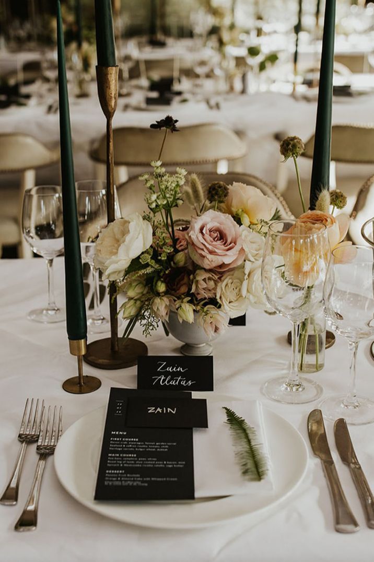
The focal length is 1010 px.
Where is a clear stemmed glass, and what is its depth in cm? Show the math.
Pixel: (293, 294)
Endpoints: (292, 402), (295, 220)
Apparent size = sqrt((295 - 292)^2 + (402 - 220)^2) = 182 px
Real size: about 21.8 cm
Depth = focal length * real size / apparent size = 1010 * 21.8 / 182 = 121.0 cm
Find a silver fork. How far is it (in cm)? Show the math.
Pixel: (43, 452)
Endpoints: (24, 529), (56, 407)
Apparent size = sqrt((56 - 24)^2 + (529 - 407)^2) = 126 px
Real size: about 13.6 cm
Depth = focal length * real size / apparent size = 1010 * 13.6 / 126 = 109.0 cm
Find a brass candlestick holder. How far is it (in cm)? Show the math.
Pixel: (110, 344)
Endpoints: (106, 68), (115, 367)
Apparent size = sqrt((115 - 106)^2 + (367 - 68)^2) = 299 px
Real size: about 40.1 cm
Depth = focal length * real size / apparent size = 1010 * 40.1 / 299 = 135.5 cm
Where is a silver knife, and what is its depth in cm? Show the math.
Pixel: (330, 475)
Endpoints: (311, 412), (349, 532)
Apparent size = sqrt((349 - 311)^2 + (532 - 412)^2) = 126 px
Real size: about 13.6 cm
Depth = focal length * real size / apparent size = 1010 * 13.6 / 126 = 109.0 cm
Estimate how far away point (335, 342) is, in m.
1.447
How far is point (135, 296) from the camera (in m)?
1.288
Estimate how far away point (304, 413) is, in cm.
122.6
